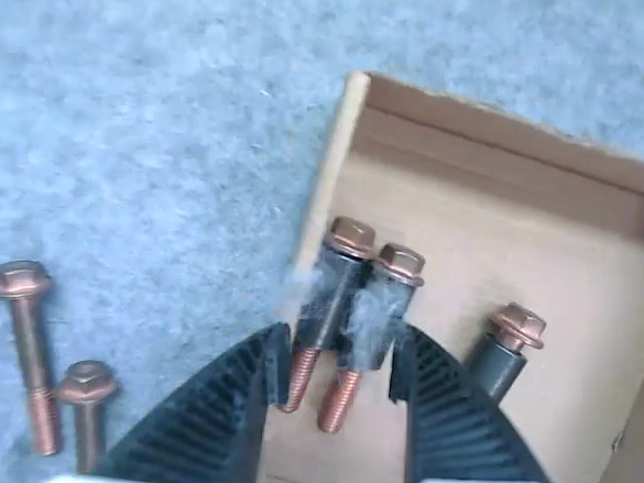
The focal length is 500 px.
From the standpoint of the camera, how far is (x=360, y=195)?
0.180m

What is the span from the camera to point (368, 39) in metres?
0.173

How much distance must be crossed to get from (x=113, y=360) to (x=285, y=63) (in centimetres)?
12.6

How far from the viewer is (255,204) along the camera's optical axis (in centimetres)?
18.1

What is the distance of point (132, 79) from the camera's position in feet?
0.567

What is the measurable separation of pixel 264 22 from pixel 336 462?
0.547 feet

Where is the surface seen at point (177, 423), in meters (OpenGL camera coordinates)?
(-0.026, -0.033, -0.091)

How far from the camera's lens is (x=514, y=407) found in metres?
0.195

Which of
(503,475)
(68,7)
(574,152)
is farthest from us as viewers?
(68,7)

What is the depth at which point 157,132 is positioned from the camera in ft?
0.577

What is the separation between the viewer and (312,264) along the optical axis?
12.9 cm

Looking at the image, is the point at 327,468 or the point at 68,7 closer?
the point at 68,7

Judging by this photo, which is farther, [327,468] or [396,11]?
[327,468]

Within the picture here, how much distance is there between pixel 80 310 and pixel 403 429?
0.430 feet

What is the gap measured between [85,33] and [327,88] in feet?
0.274

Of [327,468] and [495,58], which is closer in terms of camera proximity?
[495,58]

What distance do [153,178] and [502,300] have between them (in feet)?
0.448

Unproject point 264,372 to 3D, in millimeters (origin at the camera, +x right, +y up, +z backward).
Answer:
(-13, -30, -112)

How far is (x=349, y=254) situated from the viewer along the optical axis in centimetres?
16.4

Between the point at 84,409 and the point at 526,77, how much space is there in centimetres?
19.8

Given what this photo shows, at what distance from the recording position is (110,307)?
7.30 inches

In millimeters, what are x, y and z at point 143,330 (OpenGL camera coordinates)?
(-67, -33, -187)

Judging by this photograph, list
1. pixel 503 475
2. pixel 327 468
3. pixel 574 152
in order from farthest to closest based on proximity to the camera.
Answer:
pixel 327 468, pixel 574 152, pixel 503 475
